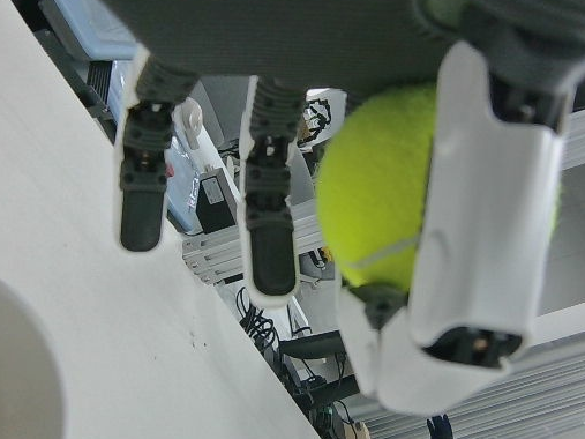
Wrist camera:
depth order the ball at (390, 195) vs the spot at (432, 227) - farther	ball at (390, 195)
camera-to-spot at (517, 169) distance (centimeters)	7
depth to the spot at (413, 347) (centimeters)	9
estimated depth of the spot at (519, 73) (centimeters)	7
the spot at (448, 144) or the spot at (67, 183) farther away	spot at (67, 183)
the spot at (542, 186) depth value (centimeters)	7
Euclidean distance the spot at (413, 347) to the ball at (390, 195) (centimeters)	3
